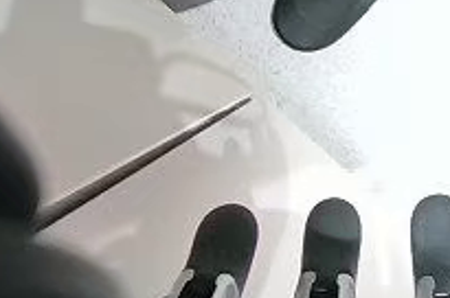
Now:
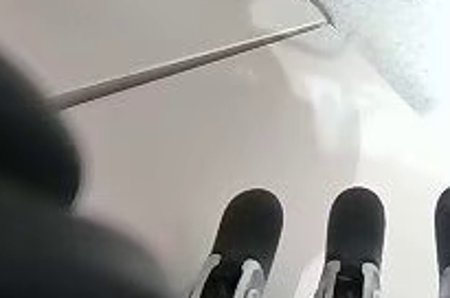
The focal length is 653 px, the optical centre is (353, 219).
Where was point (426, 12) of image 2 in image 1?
[359, 76]
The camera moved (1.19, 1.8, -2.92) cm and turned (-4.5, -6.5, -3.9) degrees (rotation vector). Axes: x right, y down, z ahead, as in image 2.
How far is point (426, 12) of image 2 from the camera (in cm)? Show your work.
Match in image 1: (359, 76)
Lens distortion: small
Without the rotation = (359, 76) rotated by (4.5, 6.5, 3.9) degrees = (446, 23)
Shift in x = 446 - 426 = 20 px
Pixels from centre = 446 - 353 = 93 px
Depth = (focal length * move right - pixels from centre * move ahead) / shift = (653 * 1.19 - 93 * (-2.92)) / 20 = (777.07 - (-271.56)) / 20 = 1048.63 / 20 = 52.4 cm
